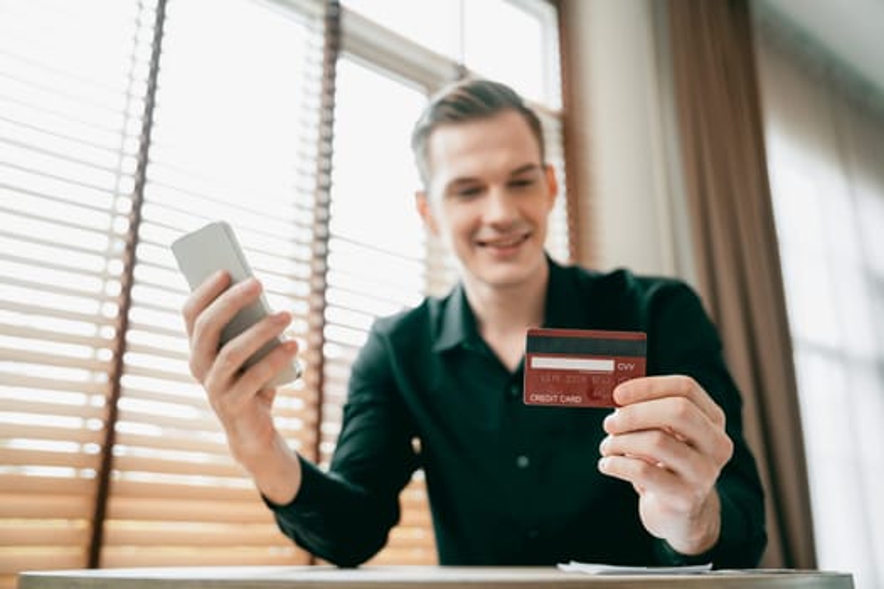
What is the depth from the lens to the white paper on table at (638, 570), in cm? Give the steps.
Edge pixels: (557, 568), (713, 570)
Actual size parallel to the image plane: about 15.3 cm
Size in the image = sqrt((713 - 557)^2 + (570 - 568)^2) = 156 px
Focal length: about 730 px
Distance = focal length * actual size / size in the image = 730 * 15.3 / 156 = 71.6 cm
